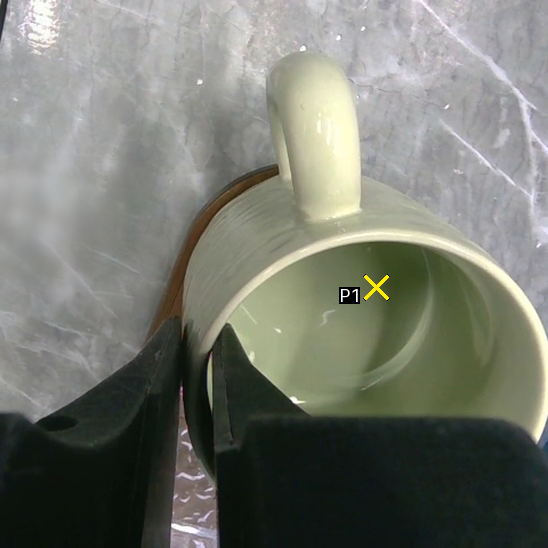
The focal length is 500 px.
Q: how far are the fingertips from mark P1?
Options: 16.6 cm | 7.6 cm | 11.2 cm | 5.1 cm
7.6 cm
